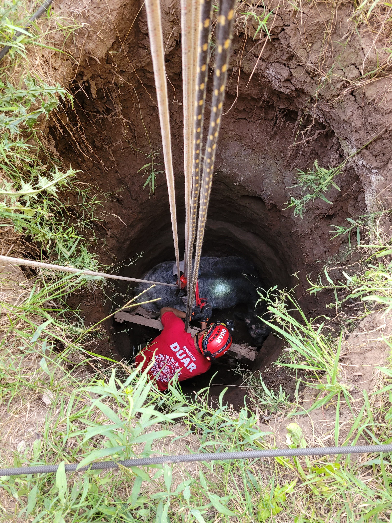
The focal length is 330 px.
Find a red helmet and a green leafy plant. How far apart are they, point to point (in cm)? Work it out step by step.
Red helmet: pixel (216, 341), depth ~ 208.3 cm
Green leafy plant: pixel (314, 186), depth ~ 179.7 cm
Gap across the image ~ 104.3 cm
Depth gap = 208.3 - 179.7 = 28.6 cm
Distance = sqrt(gap across the image**2 + depth gap**2) = sqrt(104.3**2 + 28.6**2) = 108.2 cm
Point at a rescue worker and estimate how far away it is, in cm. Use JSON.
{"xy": [183, 349], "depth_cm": 218.1}
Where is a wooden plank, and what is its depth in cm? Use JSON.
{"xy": [191, 330], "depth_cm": 249.0}
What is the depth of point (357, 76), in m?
1.498
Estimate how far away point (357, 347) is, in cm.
129.1
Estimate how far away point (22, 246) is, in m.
1.406
